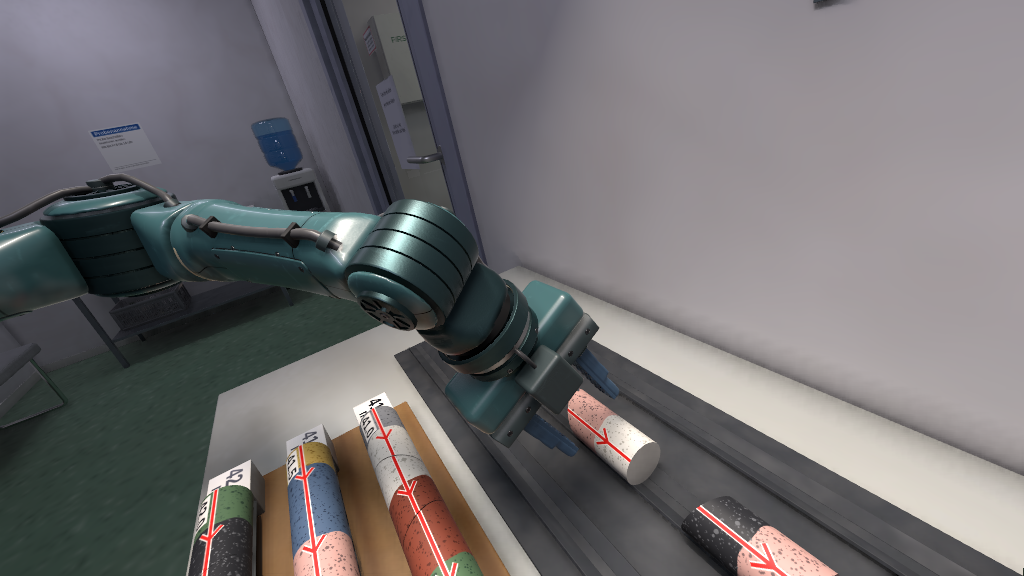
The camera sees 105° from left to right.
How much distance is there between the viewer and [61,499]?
5.614ft

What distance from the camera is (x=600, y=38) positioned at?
478 mm

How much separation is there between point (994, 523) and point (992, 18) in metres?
0.33

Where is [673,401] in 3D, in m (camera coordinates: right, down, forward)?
(0.174, 0.122, 0.427)

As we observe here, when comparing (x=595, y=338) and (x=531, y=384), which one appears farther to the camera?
(x=595, y=338)

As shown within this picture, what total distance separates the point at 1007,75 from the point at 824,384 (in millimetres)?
284

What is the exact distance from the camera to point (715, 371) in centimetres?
46.8

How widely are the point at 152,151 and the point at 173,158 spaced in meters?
0.12

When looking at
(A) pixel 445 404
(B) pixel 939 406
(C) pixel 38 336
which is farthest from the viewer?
(C) pixel 38 336

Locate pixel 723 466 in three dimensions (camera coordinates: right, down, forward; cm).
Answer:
(18.8, 15.9, 35.4)

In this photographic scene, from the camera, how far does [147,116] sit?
295.5cm

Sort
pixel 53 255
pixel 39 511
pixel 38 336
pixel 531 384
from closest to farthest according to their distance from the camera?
pixel 531 384 → pixel 53 255 → pixel 39 511 → pixel 38 336

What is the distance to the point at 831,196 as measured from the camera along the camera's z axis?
0.34m

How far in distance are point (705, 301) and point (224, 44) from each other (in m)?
4.04

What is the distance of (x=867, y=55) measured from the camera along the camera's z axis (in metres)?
0.29

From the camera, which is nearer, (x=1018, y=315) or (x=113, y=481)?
(x=1018, y=315)

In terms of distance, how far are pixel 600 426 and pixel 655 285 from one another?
26.0 centimetres

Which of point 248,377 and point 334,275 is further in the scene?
point 248,377

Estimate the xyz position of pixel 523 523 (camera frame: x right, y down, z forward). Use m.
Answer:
(0.010, 0.204, 0.344)

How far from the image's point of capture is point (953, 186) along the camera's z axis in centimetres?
27.7

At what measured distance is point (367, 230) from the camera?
0.784 ft

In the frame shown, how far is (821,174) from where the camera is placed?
340mm

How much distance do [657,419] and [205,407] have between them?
254.6 centimetres
